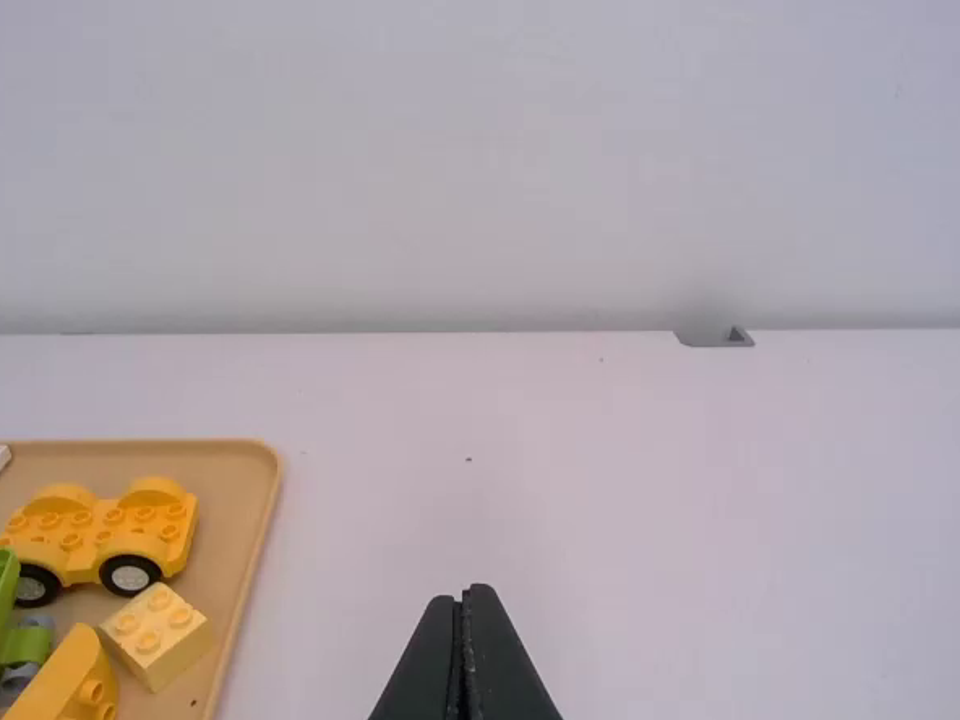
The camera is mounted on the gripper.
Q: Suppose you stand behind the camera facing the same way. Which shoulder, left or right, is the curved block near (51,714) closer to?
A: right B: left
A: B
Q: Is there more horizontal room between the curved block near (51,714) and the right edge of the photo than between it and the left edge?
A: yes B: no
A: A
